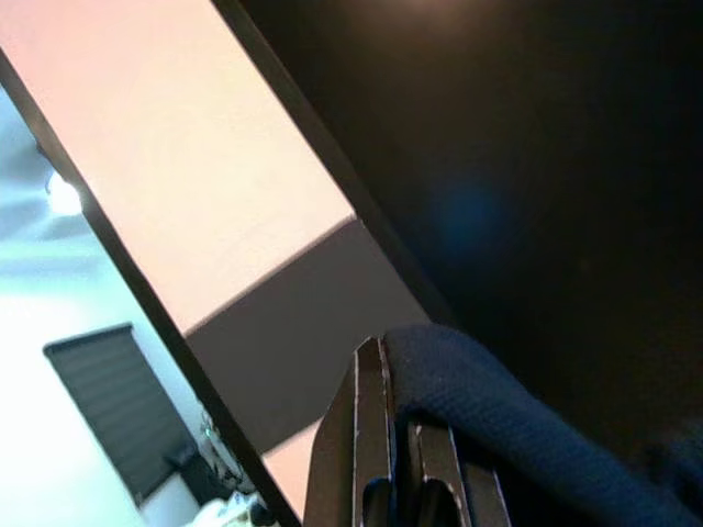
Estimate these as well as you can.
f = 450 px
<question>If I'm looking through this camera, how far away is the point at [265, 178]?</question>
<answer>about 654 millimetres</answer>
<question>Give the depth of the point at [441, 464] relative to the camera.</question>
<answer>about 65 millimetres</answer>
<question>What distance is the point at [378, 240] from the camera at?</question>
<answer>about 636 millimetres</answer>
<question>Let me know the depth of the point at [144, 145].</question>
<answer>about 683 millimetres</answer>
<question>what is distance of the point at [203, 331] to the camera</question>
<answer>about 679 millimetres</answer>
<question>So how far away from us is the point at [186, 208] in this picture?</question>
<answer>about 674 millimetres</answer>
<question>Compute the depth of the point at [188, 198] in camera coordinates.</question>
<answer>about 672 millimetres</answer>
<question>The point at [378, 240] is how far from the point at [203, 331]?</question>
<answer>about 300 millimetres</answer>
